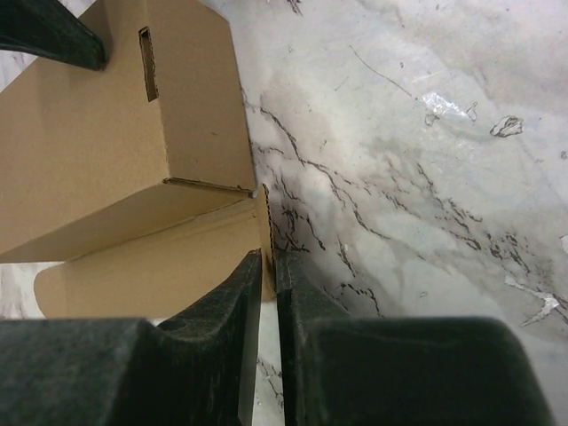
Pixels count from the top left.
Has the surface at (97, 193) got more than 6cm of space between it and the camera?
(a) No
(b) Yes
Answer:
b
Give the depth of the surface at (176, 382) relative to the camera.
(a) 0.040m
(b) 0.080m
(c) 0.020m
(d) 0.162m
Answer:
a
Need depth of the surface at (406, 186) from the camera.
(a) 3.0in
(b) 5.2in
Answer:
b
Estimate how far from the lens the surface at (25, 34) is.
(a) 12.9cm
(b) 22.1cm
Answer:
a
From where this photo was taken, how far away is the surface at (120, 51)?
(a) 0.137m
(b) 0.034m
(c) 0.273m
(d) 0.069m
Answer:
a
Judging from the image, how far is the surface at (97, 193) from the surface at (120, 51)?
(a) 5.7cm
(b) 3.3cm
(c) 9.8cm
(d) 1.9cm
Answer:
a
